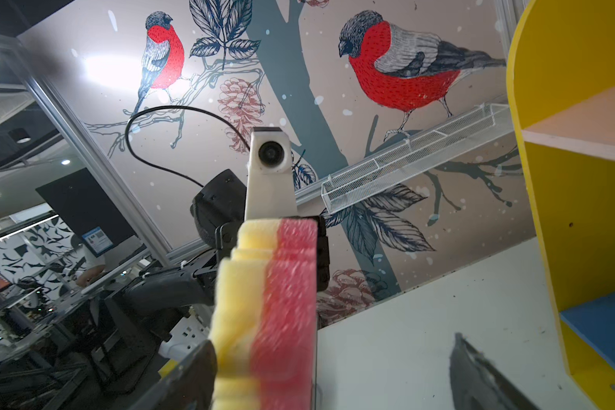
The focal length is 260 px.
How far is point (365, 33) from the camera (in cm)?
60.3
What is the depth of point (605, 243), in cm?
34.0
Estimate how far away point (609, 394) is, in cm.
38.0
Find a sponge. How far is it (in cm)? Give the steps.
Position in the image: (263, 322)
Edges: (211, 328), (316, 329)
Apparent size = sqrt((316 - 211)^2 + (329 - 328)^2) = 105 px
True size ≈ 3.8 cm
Distance = focal length * true size / apparent size = 260 * 3.8 / 105 = 9.4 cm
